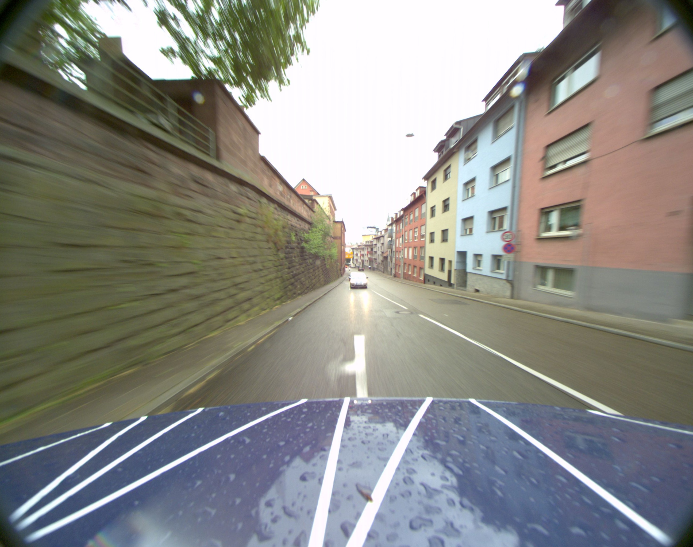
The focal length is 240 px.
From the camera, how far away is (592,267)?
8766 mm

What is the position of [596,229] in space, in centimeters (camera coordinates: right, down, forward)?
(885, -165, 868)

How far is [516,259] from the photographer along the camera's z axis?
13.0m

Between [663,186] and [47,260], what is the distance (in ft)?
43.2

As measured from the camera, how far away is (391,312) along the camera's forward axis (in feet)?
31.8

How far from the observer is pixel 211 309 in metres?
5.91

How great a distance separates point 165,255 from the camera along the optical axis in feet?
15.7

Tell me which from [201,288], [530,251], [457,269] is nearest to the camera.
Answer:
[201,288]

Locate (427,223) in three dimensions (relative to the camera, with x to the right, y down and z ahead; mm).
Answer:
(9470, -6234, 28969)

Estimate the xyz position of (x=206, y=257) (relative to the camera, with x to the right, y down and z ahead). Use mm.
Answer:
(-3546, -467, 6118)

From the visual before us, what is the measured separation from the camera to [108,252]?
3656 millimetres

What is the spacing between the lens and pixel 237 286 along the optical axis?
7279mm

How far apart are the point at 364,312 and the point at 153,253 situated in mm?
6797

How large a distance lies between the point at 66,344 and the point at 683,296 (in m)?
12.7

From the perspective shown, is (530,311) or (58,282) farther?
(530,311)

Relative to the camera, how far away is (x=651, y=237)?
7029 mm

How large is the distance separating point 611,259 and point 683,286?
1.94m

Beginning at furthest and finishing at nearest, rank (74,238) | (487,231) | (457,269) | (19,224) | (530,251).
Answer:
(457,269) > (487,231) > (530,251) > (74,238) > (19,224)

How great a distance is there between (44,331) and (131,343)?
1080mm

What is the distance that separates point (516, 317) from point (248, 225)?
34.1ft

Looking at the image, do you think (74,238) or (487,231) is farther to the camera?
(487,231)

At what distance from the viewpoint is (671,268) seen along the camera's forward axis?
659 cm
